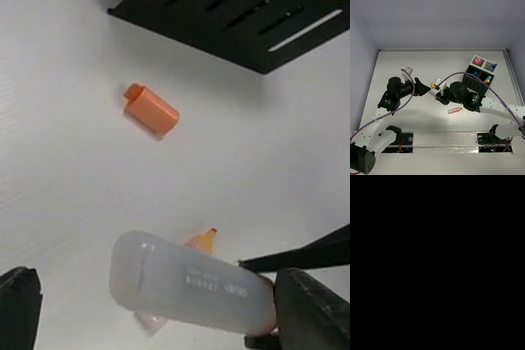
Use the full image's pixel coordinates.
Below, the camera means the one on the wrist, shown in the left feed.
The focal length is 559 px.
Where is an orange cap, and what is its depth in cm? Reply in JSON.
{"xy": [148, 107], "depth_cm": 42.8}
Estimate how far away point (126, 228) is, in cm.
40.7
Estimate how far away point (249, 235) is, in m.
0.493
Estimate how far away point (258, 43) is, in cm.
50.0
